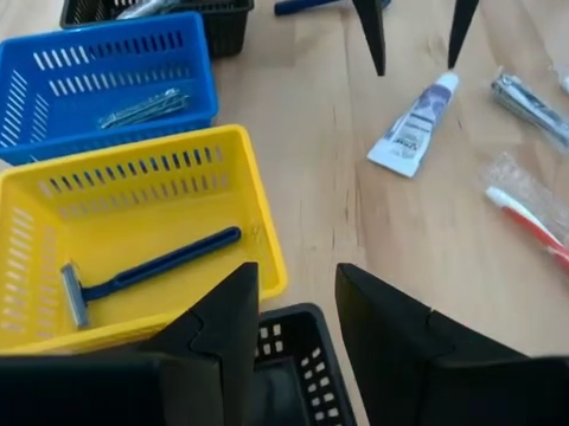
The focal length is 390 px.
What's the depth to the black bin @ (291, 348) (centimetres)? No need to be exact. 21 cm
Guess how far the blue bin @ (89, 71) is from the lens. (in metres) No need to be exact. 0.31 m
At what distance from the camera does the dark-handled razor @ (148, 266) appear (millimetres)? 241 mm
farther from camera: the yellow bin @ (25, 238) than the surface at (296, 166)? No
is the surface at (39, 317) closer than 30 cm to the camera Yes
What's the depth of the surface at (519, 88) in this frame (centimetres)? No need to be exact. 32 cm
